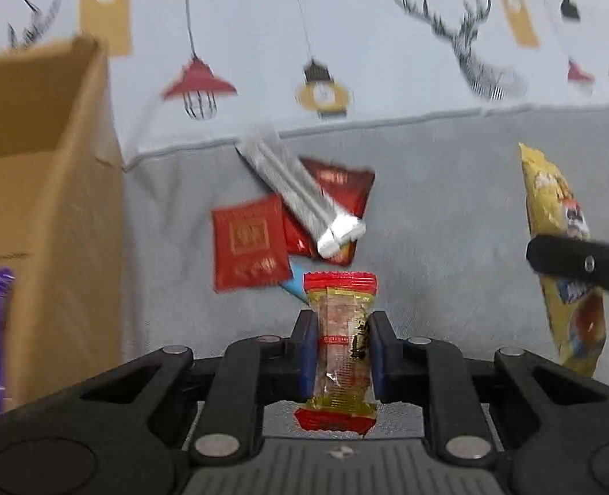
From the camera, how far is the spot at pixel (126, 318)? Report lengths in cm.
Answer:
About 26.6 centimeters.
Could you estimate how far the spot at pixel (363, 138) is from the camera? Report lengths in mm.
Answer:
About 424 millimeters.
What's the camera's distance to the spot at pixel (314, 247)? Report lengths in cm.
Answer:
About 32.1 centimeters.
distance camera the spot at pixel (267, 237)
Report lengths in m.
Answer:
About 0.313 meters.
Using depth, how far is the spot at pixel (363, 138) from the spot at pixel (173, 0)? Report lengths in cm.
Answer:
About 26.7 centimeters.
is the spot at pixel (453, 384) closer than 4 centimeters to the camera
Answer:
No.
